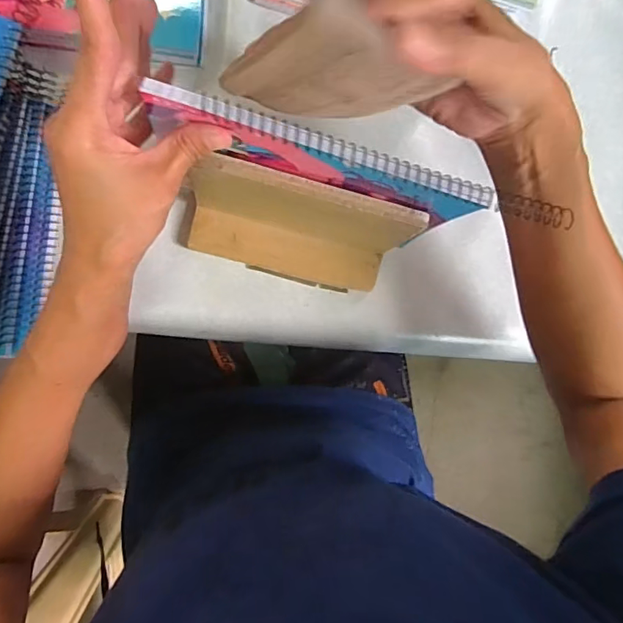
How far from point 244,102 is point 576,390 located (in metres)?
0.291

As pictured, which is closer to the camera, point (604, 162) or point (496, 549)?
point (496, 549)

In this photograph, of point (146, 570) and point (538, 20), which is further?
point (538, 20)

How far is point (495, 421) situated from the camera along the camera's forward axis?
52.45 inches

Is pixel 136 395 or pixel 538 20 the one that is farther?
pixel 136 395

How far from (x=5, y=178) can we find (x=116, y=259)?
153 millimetres

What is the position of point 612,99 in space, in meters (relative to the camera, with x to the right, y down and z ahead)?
(0.289, -0.204, 0.469)

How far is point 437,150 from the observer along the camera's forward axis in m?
0.437

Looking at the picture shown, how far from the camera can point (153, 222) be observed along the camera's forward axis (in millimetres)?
266

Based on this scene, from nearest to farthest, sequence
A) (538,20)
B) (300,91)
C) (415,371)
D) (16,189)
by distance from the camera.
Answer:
(300,91)
(16,189)
(538,20)
(415,371)

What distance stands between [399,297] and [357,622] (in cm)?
27.1

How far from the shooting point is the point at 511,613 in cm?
23.0

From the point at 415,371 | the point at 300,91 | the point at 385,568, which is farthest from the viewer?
the point at 415,371

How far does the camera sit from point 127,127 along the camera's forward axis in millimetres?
285

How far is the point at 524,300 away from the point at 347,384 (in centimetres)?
27.1

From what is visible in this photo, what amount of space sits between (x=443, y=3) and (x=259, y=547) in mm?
297

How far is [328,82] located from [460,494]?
4.475 ft

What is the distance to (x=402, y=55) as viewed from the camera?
200 mm

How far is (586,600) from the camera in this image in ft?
0.779

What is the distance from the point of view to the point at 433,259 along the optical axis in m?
0.441

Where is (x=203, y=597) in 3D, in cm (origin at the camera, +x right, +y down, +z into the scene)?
(-5.6, 14.7, 25.1)

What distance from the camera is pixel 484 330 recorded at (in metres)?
0.448

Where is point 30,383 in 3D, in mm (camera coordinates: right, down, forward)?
(-162, 42, 283)
